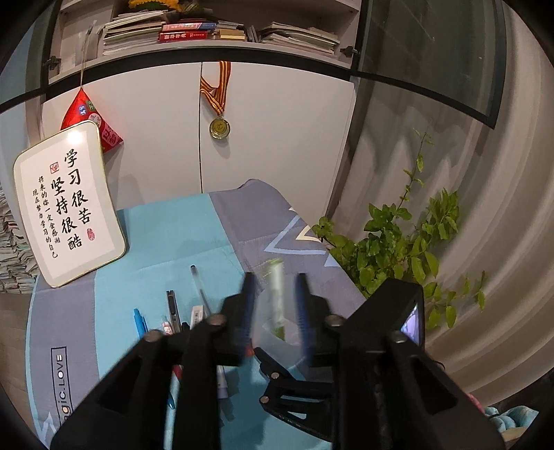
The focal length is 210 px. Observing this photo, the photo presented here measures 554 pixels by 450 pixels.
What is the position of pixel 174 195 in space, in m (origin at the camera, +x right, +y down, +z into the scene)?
(-0.331, -0.099, 0.618)

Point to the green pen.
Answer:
[277, 290]

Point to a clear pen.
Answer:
(199,287)

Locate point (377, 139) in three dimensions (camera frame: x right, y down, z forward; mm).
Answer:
(389, -338, 717)

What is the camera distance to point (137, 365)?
51mm

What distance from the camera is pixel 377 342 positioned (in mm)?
69

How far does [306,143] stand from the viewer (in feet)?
2.283

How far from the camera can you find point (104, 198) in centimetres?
25.3

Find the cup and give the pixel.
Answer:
(277,342)

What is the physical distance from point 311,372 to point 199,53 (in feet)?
2.331

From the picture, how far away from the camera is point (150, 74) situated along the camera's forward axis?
36.3 centimetres

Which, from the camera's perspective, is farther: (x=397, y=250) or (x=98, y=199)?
(x=397, y=250)

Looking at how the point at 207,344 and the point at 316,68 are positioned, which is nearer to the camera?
the point at 207,344

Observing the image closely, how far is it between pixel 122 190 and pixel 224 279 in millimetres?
495

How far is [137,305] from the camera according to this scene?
0.234m

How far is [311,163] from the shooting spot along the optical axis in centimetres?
76.0

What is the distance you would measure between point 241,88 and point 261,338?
588 mm

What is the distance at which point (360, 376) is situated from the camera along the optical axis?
5.1 cm

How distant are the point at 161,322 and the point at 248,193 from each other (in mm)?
343

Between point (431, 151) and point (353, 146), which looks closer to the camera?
point (431, 151)
